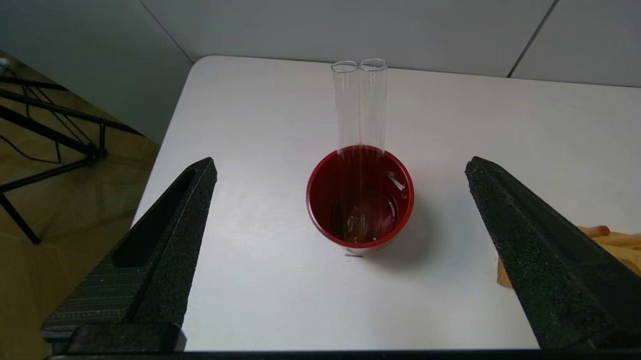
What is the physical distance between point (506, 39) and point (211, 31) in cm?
32.8

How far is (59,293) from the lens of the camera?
4.081 ft

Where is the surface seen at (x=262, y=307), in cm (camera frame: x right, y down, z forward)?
(-5.5, 13.1, 32.3)

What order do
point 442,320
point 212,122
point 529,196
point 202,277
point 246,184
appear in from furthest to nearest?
point 212,122 > point 246,184 > point 202,277 > point 442,320 > point 529,196

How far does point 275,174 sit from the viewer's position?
0.37 m

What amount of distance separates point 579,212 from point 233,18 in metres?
0.41

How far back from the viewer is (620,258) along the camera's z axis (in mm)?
210

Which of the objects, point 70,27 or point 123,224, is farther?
point 123,224

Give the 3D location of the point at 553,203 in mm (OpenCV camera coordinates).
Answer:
(228, 25, 309)

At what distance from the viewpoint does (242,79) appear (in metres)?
0.43

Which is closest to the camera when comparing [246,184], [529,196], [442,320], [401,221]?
[529,196]

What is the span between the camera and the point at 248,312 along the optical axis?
12.76 inches

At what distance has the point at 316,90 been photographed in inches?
15.73

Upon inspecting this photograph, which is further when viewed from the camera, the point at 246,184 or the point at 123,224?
the point at 123,224

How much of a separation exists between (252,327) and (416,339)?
15.7 centimetres

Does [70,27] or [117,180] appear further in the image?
[117,180]

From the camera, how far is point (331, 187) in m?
0.31

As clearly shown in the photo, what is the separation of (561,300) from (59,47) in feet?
2.32

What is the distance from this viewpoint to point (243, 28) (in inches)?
14.97

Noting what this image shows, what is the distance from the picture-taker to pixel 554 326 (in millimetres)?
76

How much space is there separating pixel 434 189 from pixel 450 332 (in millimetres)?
135

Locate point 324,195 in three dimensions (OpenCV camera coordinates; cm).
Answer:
(0.7, 1.7, 29.8)

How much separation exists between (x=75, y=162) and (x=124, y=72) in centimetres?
107.7
